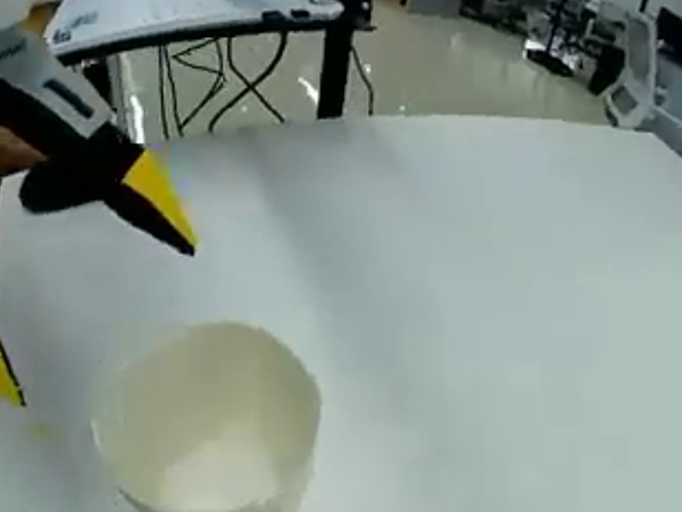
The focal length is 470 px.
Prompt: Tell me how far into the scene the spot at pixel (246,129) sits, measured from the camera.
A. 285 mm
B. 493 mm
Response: B. 493 mm

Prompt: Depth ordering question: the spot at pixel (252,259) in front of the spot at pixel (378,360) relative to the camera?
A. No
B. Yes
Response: A. No

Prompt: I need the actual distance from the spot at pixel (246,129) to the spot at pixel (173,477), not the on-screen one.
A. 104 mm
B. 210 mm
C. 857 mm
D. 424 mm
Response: D. 424 mm

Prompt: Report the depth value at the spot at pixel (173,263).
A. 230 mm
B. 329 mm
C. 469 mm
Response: B. 329 mm

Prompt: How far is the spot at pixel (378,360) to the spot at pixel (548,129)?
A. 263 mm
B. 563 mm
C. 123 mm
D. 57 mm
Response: B. 563 mm

